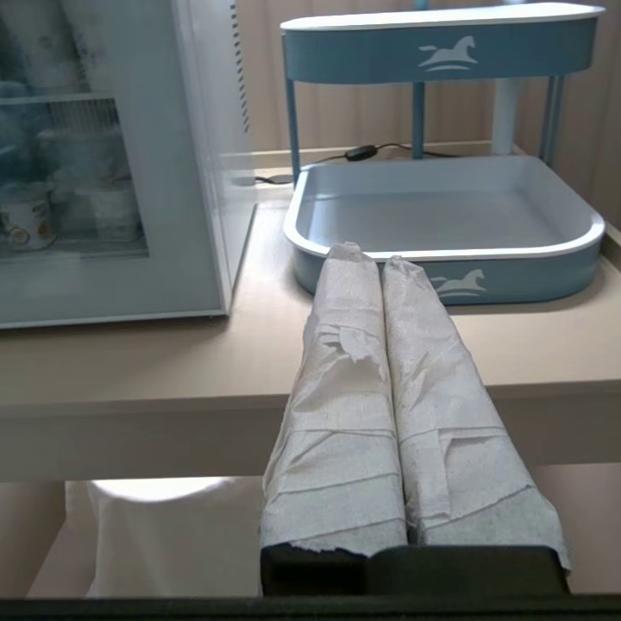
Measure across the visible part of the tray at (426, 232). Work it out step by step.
Physical span ≈ 32.9 cm
Edge pixels: (287, 238), (605, 225)
Span in pixels = √((605 − 287)² + (238 − 225)²) = 318 px
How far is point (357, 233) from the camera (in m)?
0.723
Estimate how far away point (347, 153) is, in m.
0.988
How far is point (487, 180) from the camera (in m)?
0.833
